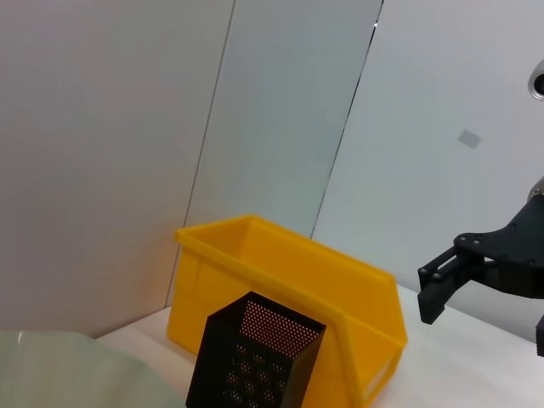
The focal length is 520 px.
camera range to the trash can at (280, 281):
45.3 cm
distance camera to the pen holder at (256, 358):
36.6 cm
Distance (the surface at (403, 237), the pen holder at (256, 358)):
58.2 cm
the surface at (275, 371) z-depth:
36.1 cm
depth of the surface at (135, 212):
49.5 cm
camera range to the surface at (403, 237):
89.2 cm
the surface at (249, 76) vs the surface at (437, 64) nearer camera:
the surface at (249, 76)
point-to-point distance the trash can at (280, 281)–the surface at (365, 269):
15.2 cm
